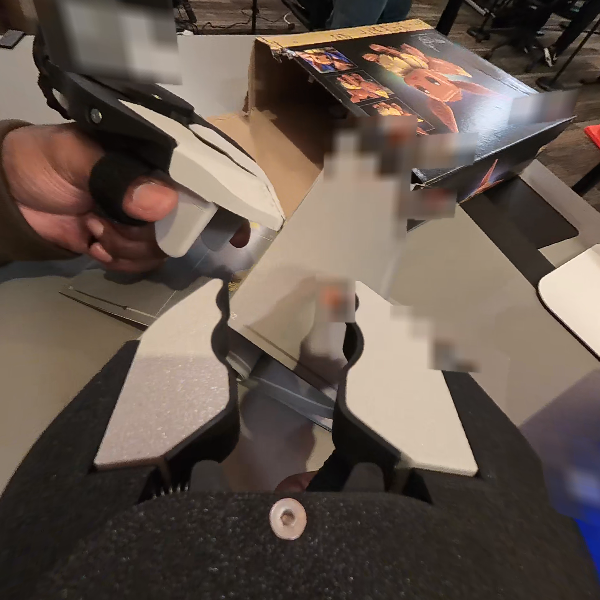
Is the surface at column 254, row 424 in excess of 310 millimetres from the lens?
no
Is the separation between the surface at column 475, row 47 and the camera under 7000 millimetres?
yes
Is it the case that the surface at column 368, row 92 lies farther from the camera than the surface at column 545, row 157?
no
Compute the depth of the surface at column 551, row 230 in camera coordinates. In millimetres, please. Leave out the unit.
381
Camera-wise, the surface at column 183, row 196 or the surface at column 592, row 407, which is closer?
surface at column 183, row 196
